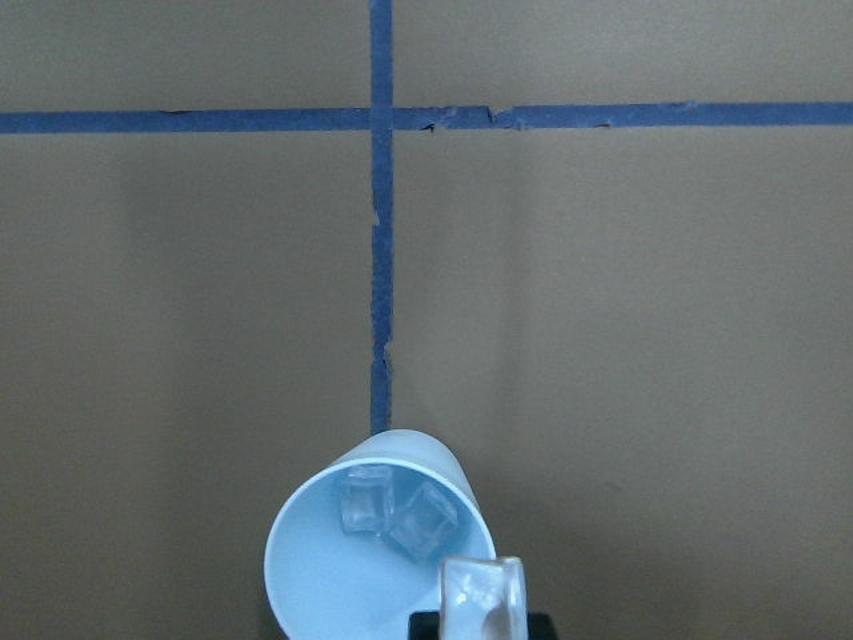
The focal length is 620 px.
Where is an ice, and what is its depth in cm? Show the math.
Position in the image: (484, 594)
Edge pixels: (443, 598), (525, 598)
Apparent size = 525 - 443 = 82 px
Actual size ~ 1.9 cm
Distance from the camera = focal length * actual size / apparent size = 620 * 1.9 / 82 = 14.4 cm
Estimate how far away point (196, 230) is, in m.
0.285
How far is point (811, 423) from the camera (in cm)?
27.1
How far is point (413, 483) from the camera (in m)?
0.278
